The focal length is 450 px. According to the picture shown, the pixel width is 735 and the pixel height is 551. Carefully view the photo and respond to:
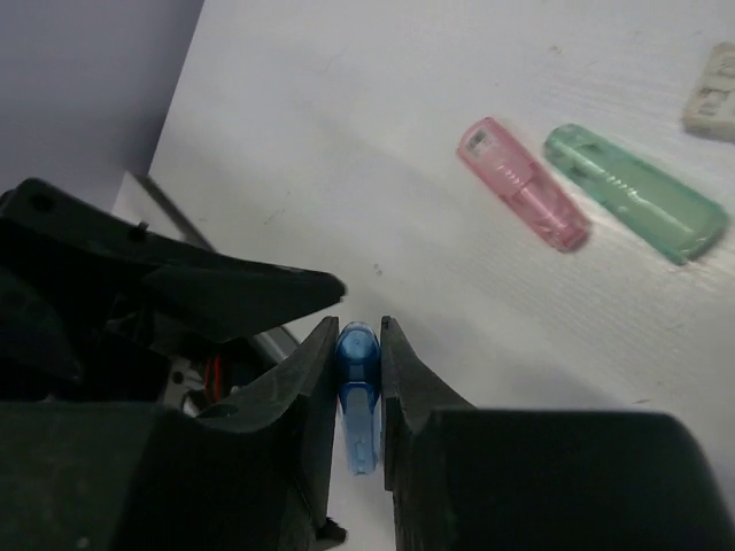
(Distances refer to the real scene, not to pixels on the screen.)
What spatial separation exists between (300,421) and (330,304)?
0.361 feet

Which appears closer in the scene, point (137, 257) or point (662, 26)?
point (137, 257)

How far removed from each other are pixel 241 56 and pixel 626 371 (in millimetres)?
421

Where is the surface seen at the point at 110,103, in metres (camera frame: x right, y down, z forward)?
(-0.316, -0.200, 0.529)

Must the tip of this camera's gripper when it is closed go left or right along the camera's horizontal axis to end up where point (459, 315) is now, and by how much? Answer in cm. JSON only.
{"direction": "right", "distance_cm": 5.2}

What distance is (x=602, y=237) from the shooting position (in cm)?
20.9

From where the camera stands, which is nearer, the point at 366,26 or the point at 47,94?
the point at 366,26

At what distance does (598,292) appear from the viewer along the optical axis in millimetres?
207

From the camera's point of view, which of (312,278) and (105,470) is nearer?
(105,470)

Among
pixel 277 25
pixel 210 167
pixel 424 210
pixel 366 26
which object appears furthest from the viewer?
pixel 210 167

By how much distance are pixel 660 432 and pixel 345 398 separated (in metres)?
0.104

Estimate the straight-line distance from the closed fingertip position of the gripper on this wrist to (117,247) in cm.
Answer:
9.3

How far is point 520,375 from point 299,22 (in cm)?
33.4

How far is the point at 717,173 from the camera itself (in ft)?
0.598

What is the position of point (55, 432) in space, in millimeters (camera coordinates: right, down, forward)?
(-24, 12, 33)

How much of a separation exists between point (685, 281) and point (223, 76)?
1.435 ft

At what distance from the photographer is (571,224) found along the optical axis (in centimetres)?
21.2

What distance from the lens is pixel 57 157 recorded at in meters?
0.521

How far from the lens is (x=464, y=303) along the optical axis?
25.2 centimetres

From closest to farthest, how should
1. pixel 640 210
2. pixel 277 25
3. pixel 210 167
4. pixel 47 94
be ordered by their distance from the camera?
pixel 640 210 < pixel 277 25 < pixel 210 167 < pixel 47 94

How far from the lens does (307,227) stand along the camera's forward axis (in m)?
0.345

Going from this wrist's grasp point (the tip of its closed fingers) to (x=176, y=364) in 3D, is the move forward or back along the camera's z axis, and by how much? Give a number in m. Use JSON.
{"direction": "forward", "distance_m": 0.051}

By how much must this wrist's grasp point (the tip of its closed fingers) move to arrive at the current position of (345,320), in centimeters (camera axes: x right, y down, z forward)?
(-1.6, 1.4, 16.1)

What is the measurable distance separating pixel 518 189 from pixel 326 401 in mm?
164

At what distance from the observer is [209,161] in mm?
452

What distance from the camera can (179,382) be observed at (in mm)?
204

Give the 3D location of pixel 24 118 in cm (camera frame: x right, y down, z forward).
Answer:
(-38.4, -16.7, 48.5)
